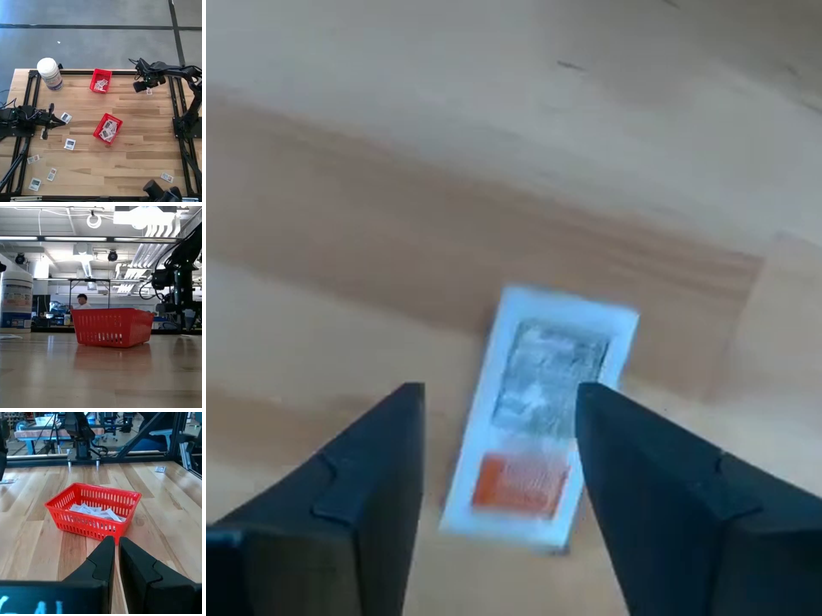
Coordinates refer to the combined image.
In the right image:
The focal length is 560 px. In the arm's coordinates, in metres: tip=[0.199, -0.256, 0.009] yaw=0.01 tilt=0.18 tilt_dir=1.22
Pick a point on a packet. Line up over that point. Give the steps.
Packet: pixel (535, 416)
Where the gripper would land: (494, 365)
Error right in the picture: about 0.011 m
Error up in the picture: about -0.014 m
Picture right, in the arm's axes = (cos(yaw), sin(yaw)) = (cos(0.01), sin(0.01)) = (1.000, 0.010)
Picture up, in the arm's axes = (-sin(yaw), cos(yaw)) = (-0.010, 1.000)
Move = error right * picture right + error up * picture up = 0.011 * (1.000, 0.010) + (-0.014) * (-0.010, 1.000) = (0.011, -0.014) m
Goal = tip + move = (0.199, -0.256) + (0.011, -0.014) = (0.210, -0.270) m
Distance to move = sqrt(0.011^2 + (-0.014)^2) = 0.018 m
Lined up already (within 0.02 m)? 0.018 < 0.02, so yes
